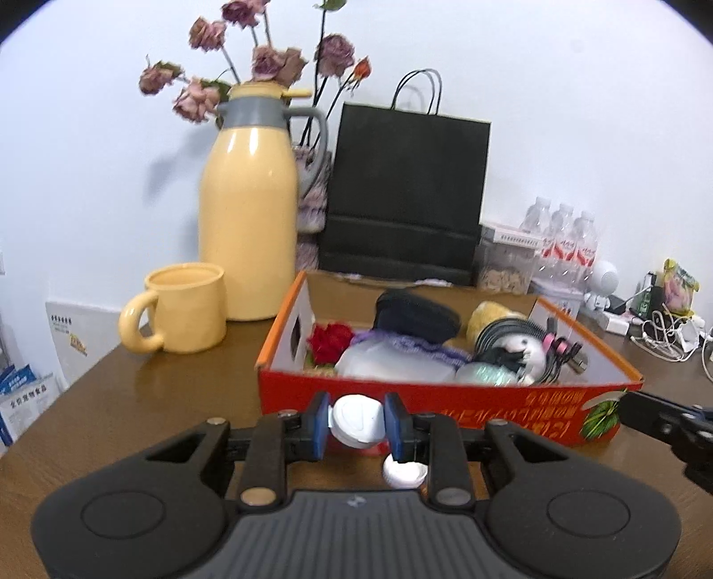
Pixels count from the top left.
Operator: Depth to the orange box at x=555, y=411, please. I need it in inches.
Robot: 8.3 inches
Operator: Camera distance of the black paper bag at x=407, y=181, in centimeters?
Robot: 49.6 centimeters
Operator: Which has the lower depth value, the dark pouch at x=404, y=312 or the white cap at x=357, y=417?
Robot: the white cap
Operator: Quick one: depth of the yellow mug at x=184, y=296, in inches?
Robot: 11.9 inches
